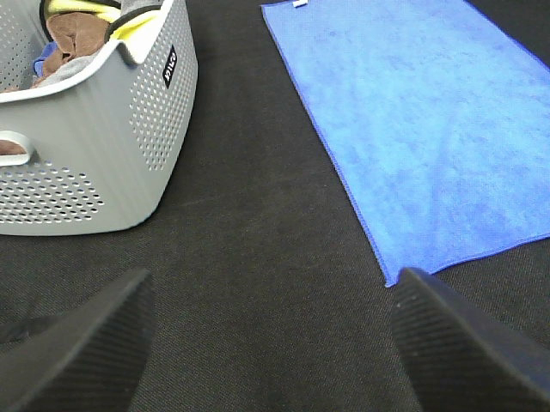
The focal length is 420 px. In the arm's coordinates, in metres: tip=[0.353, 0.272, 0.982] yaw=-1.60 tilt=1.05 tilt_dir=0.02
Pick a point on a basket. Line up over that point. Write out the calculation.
Basket: pixel (101, 132)
Where the gripper would land: below the image
Error right in the image ≈ -0.149 m
Error up in the image ≈ 0.207 m
Image right, in the arm's axes = (cos(yaw), sin(yaw)) = (cos(-1.60), sin(-1.60)) = (-0.029, -1.000)
Image up, in the arm's axes = (-sin(yaw), cos(yaw)) = (1.000, -0.029)
Move = error right × image right + error up × image up = -0.149 × (-0.029, -1.000) + 0.207 × (1.000, -0.029) = (0.211, 0.143) m
Goal = tip + move = (0.353, 0.272) + (0.211, 0.143) = (0.564, 0.415) m
Length of the move = √(0.211² + 0.143²) = 0.255 m
Lined up to begin with (within 0.02 m)? 0.255 ≥ 0.02, so no
